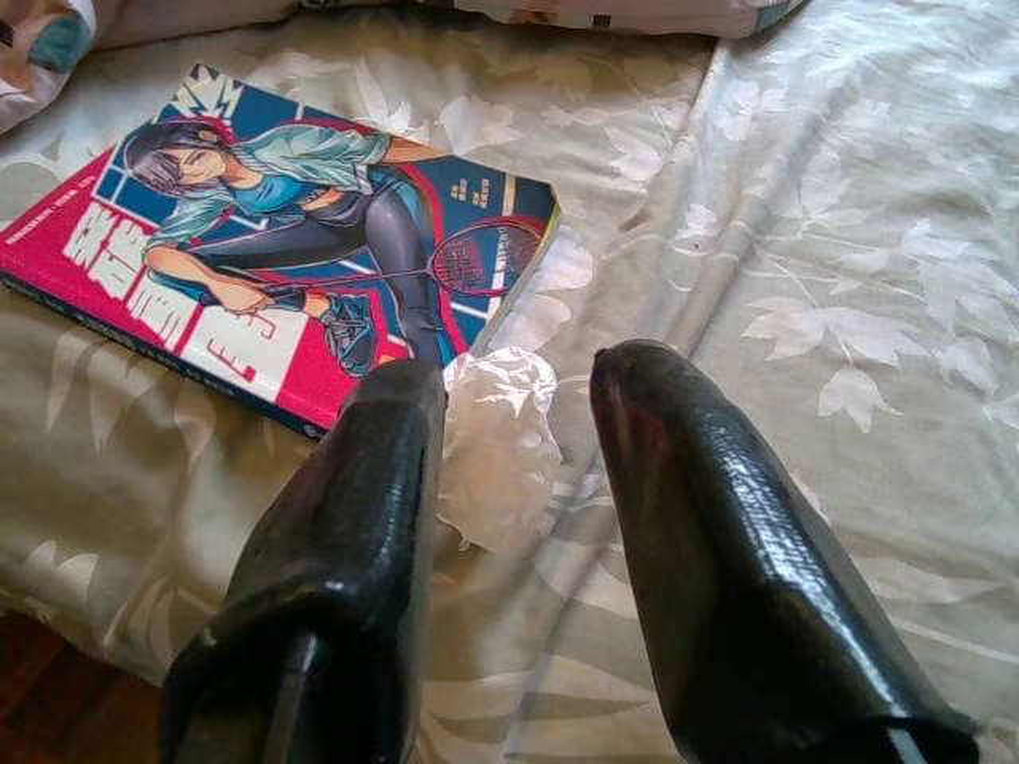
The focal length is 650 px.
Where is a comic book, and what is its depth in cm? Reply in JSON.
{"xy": [277, 247], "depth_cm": 27.6}
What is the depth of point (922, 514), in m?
0.236
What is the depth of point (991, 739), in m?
0.199
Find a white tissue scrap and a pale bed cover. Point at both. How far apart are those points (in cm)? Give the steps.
White tissue scrap: pixel (500, 452), depth ≈ 21.7 cm
Pale bed cover: pixel (790, 202), depth ≈ 32.5 cm
Difference across the image ≈ 18.4 cm
Depth difference = 32.5 − 21.7 = 10.8 cm
Distance = √(difference across the image² + depth difference²) = √(18.4² + 10.8²) = 21.3 cm
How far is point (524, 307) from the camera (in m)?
0.272
